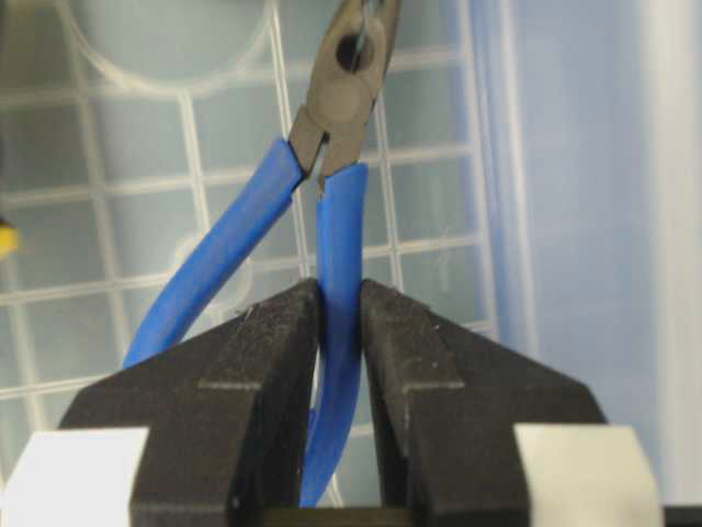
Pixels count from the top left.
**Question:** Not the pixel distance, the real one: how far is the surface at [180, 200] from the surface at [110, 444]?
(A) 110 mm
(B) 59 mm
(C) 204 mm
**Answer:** A

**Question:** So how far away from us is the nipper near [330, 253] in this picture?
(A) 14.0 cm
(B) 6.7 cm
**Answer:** A

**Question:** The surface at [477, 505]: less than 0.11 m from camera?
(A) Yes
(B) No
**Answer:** A

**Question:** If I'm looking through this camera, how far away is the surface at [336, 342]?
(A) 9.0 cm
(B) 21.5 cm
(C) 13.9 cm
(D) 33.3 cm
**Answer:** C

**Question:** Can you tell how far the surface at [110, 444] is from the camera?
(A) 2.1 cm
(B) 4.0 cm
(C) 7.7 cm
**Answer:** C

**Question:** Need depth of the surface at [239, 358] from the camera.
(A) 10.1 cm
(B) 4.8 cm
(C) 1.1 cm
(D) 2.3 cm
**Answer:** A

